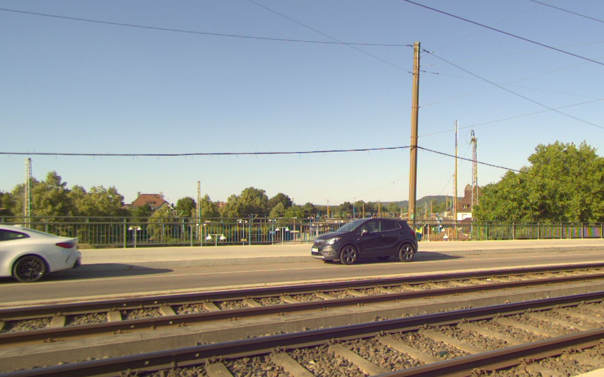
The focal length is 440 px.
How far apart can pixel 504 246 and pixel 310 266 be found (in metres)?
13.0

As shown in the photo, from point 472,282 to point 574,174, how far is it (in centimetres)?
7553

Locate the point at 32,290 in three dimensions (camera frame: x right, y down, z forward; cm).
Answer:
(-551, 203, 973)

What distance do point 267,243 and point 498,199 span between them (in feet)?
77.9

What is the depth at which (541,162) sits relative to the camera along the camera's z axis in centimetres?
7497

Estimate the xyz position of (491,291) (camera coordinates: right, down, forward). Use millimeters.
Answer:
(3143, 1647, 6954)

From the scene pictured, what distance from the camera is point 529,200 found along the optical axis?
117 feet

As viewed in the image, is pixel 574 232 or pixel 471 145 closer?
pixel 574 232

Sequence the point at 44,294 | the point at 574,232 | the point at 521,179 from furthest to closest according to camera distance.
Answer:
the point at 521,179 → the point at 574,232 → the point at 44,294

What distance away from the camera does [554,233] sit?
1185 inches

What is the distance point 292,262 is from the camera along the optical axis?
49.4 ft

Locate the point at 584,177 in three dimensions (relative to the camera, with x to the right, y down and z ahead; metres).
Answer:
(49.00, -1.88, 71.66)

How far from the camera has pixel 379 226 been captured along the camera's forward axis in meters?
16.3

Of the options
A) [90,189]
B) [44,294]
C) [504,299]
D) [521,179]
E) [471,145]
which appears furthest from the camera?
[90,189]

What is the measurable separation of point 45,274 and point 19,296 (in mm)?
3959

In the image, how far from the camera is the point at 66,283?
10.6m

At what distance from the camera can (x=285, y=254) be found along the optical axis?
1656 centimetres

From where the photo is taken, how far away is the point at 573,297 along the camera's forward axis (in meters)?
6.70

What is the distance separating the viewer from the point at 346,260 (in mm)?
15332

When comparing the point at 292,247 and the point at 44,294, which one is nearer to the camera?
the point at 44,294

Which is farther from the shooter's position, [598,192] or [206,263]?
[598,192]

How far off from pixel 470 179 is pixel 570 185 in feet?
110

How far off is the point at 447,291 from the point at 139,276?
7.85 m
